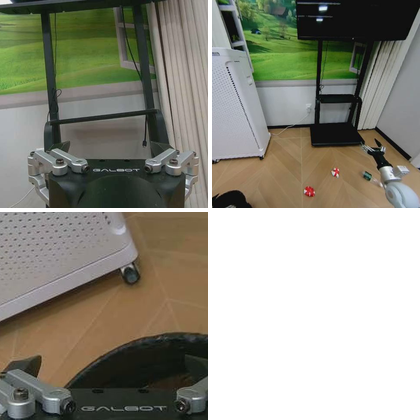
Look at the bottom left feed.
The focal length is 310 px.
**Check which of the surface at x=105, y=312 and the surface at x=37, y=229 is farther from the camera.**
The surface at x=105, y=312

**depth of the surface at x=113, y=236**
26.0 inches

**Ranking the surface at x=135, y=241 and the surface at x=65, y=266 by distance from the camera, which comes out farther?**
The surface at x=135, y=241

